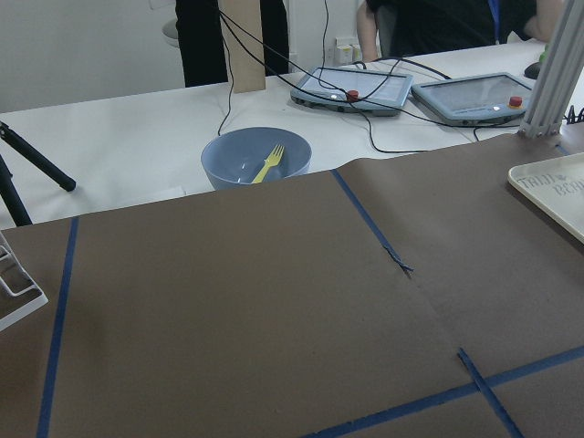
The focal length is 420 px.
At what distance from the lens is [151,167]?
2.944ft

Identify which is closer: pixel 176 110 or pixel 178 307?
pixel 178 307

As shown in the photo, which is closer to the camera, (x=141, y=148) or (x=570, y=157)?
(x=570, y=157)

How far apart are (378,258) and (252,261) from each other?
15.9cm

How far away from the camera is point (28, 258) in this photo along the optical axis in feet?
1.794

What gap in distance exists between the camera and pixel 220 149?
0.785 metres

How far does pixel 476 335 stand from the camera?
0.448 m

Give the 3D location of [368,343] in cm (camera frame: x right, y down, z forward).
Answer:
(7.9, 12.7, 44.2)

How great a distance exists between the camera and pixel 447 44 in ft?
4.911

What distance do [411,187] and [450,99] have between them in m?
0.527

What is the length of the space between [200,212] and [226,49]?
1.967 ft

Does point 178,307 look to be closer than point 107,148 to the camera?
Yes

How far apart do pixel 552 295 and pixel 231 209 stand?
1.384 feet

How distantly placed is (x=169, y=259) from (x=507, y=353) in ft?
1.315

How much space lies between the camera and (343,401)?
15.53 inches

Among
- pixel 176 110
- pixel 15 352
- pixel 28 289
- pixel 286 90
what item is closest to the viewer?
pixel 15 352

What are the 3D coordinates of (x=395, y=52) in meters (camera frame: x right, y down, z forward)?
(0.392, -0.645, 1.618)

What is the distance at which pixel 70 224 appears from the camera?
59.7cm

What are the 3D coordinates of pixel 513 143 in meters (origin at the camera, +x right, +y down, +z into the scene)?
(0.385, -0.136, 0.740)

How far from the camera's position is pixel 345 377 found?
16.29 inches

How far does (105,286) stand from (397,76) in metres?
0.963

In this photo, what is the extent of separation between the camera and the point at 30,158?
0.746m

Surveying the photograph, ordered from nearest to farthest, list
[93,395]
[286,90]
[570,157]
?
[93,395]
[570,157]
[286,90]
